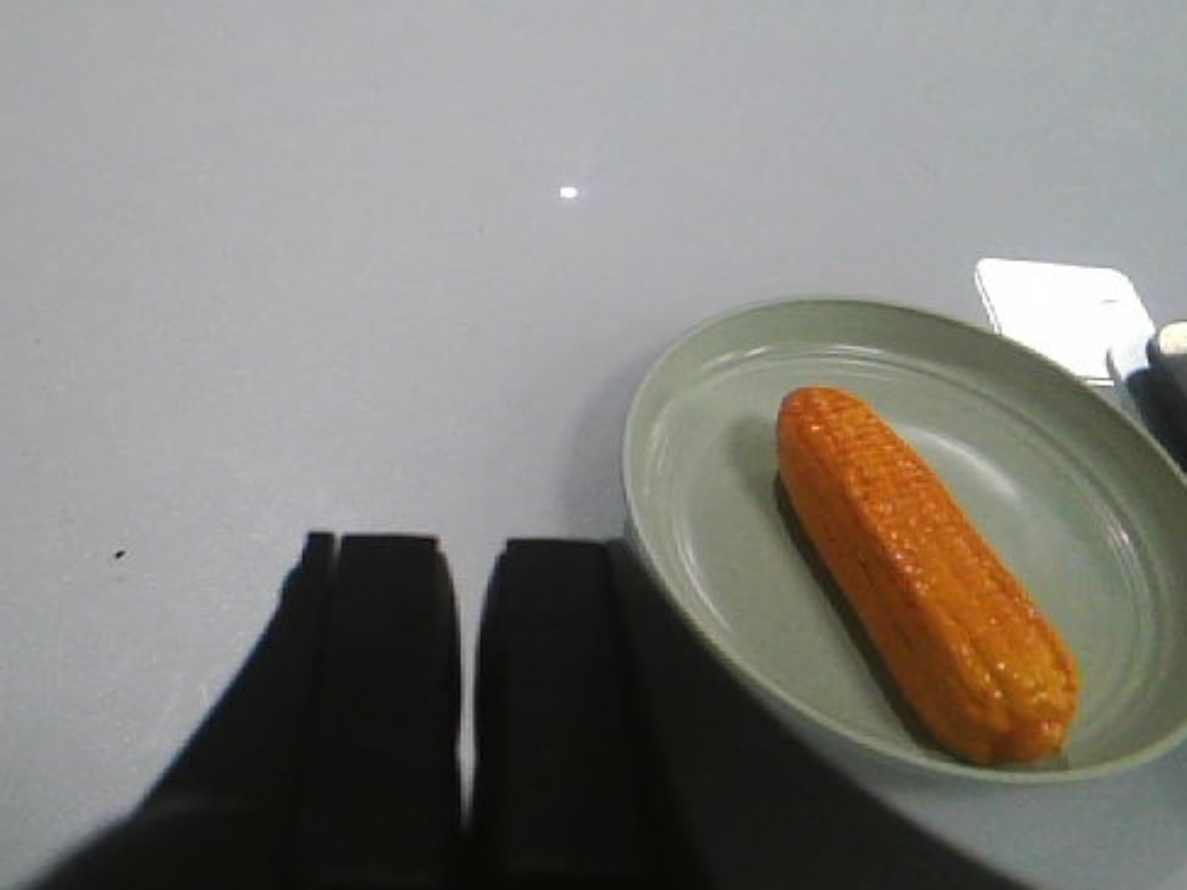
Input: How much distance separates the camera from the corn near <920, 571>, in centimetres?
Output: 36.1 cm.
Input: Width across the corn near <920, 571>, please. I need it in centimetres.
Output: 4.8 cm.
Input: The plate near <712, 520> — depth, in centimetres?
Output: 40.8 cm.
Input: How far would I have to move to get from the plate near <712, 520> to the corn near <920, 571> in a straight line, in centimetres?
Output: 7.1 cm.
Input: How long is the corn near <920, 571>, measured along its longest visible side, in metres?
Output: 0.131 m.
